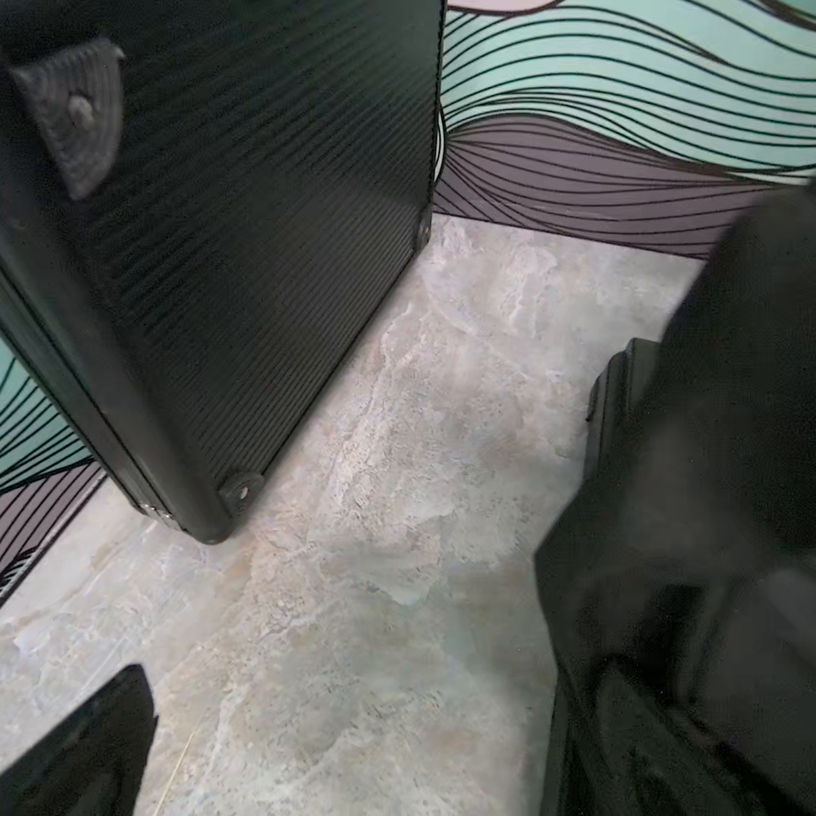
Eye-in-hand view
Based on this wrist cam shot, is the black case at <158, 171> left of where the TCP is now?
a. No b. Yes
b
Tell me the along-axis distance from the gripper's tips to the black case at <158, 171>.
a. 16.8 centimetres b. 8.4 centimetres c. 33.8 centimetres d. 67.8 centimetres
b
